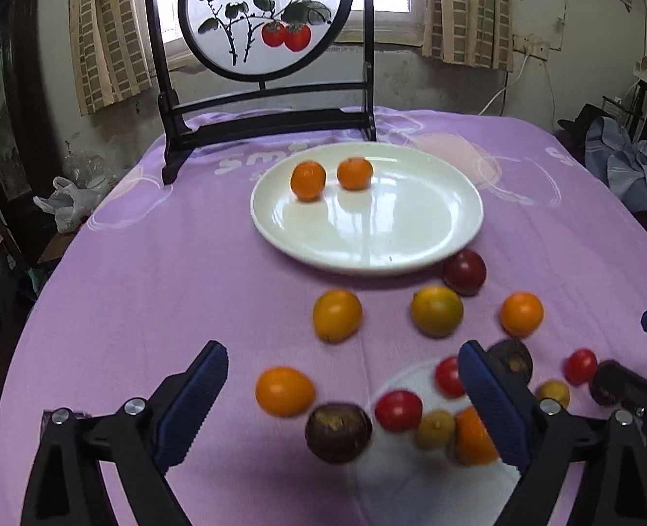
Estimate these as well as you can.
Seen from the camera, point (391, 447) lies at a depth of 16.5 centimetres.
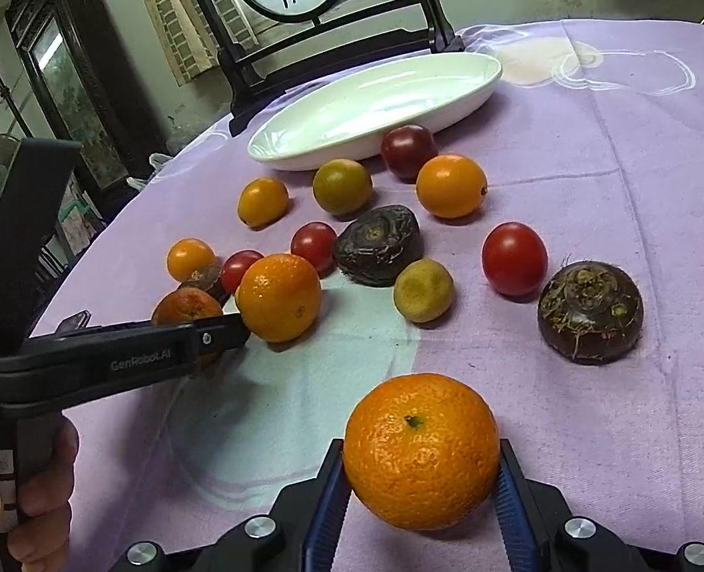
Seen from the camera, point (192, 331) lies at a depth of 15.5 centimetres.
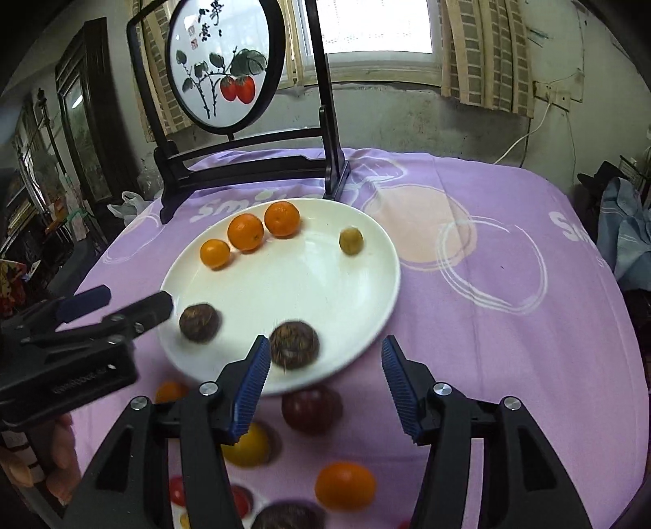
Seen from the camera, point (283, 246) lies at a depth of 30.1 centimetres.
